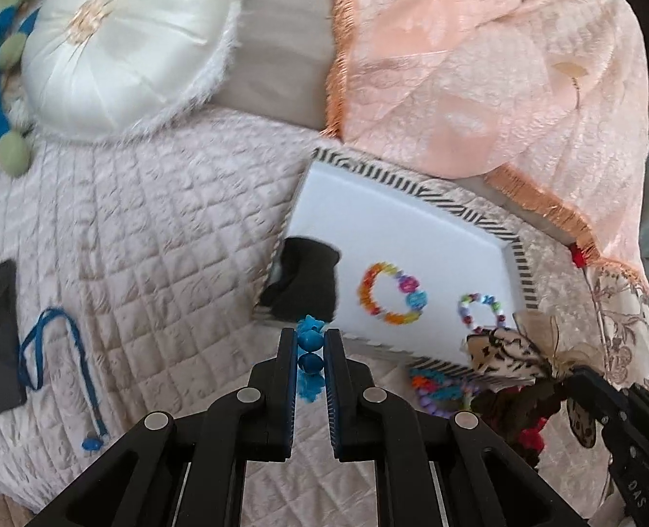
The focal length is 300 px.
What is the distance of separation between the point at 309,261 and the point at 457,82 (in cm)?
36.3

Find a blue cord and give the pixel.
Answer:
(83, 361)

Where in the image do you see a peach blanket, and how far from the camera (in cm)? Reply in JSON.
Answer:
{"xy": [482, 67], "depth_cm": 33.6}

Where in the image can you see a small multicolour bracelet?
[482, 312]

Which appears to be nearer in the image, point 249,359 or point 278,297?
point 278,297

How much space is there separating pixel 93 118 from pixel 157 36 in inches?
5.30

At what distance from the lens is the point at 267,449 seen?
0.062m

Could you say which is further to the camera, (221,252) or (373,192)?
(373,192)

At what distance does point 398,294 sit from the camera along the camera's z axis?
0.303 m

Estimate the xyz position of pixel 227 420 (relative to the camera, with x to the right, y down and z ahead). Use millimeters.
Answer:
(-23, 38, 63)

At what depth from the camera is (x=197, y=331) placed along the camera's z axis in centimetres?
22.9

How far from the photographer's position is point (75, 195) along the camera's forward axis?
0.843 ft

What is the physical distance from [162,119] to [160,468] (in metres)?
0.399

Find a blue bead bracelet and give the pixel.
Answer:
(311, 363)

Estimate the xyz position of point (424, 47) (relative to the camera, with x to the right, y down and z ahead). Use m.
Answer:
(0.143, -0.300, 0.320)

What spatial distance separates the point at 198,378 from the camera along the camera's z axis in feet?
0.678

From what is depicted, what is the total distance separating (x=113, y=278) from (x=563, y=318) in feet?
2.054

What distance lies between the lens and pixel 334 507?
17.4cm

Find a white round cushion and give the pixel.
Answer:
(128, 38)

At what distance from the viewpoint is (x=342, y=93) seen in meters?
0.391

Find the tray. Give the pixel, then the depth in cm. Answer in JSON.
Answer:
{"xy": [409, 237], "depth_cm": 35.6}

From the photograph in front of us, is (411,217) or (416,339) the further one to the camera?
(411,217)

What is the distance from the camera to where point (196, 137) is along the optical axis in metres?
0.363
